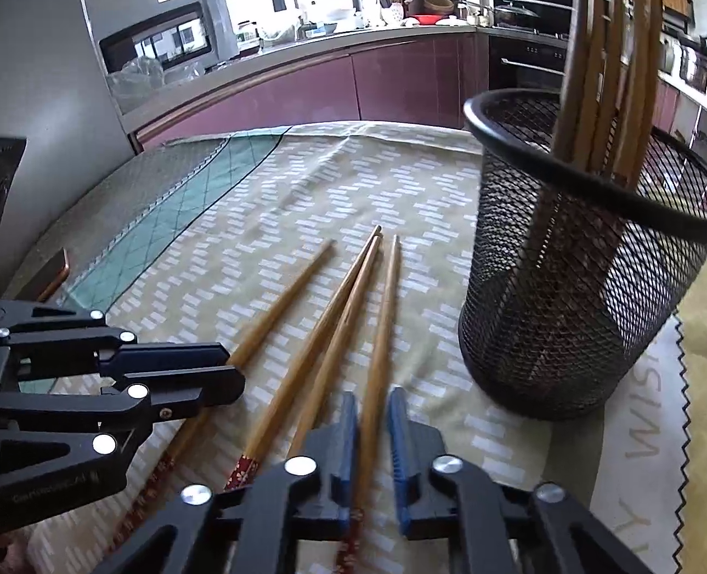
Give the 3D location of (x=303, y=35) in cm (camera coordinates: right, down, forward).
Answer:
(-24.2, -116.8, 122.4)

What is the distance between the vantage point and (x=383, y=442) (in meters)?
0.116

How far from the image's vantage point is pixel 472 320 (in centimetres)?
12.3

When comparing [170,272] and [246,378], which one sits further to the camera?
[170,272]

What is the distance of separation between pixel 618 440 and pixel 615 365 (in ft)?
0.139

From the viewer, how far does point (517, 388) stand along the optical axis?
0.356 ft

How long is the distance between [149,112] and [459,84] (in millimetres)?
1843

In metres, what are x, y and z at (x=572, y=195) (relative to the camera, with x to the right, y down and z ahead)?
(0.041, -0.019, 0.053)

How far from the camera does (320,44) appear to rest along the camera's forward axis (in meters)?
0.789

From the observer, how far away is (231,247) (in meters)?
0.218

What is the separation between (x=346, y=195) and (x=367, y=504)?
0.199 m

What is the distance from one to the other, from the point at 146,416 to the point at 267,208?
181 millimetres

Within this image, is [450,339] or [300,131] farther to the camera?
[300,131]

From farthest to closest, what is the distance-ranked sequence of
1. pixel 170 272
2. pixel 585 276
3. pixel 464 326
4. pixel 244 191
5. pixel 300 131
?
pixel 300 131 > pixel 244 191 > pixel 170 272 > pixel 464 326 > pixel 585 276

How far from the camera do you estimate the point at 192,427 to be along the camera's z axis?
0.129m

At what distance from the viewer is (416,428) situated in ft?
0.313

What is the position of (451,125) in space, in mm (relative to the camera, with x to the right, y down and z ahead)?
(567, -984, 1800)

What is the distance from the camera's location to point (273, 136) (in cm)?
32.9

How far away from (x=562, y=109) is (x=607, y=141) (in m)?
0.020

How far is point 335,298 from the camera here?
16.4 cm

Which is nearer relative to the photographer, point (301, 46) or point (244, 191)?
point (244, 191)

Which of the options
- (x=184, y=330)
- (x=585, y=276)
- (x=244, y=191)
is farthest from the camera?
(x=244, y=191)

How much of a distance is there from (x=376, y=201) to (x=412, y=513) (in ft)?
0.654
